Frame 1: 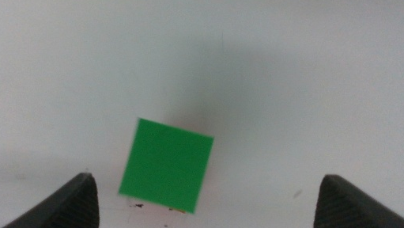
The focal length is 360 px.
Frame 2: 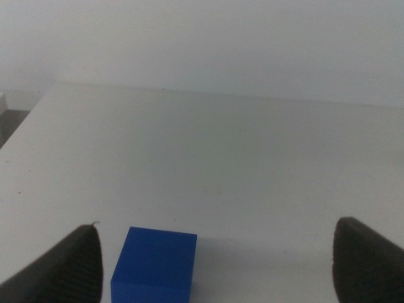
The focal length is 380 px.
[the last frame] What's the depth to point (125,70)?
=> 0.608m.
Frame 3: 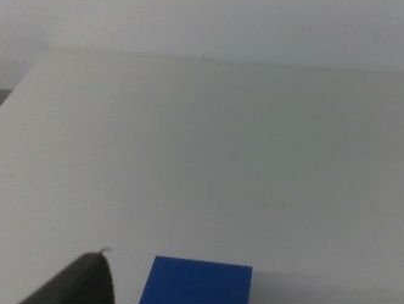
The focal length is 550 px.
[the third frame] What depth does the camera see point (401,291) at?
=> Somewhere near 0.334m.
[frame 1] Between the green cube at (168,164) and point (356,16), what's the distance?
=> About 0.254m.
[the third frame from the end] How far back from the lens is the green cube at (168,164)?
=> Around 0.200m.
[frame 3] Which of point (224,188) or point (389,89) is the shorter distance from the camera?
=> Point (224,188) sits closer.
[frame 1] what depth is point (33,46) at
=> I'd estimate 0.306m.
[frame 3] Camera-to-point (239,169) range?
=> Maybe 0.444m.
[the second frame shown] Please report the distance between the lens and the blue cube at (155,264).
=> Roughly 0.256m from the viewpoint.
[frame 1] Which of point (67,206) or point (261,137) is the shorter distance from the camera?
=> point (67,206)
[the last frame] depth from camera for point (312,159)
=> The camera is 0.457m from point (312,159).
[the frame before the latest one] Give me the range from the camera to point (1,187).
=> About 0.393m from the camera.
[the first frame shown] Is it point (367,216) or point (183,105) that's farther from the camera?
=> Probably point (183,105).
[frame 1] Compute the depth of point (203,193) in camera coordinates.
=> It's about 0.307m away.
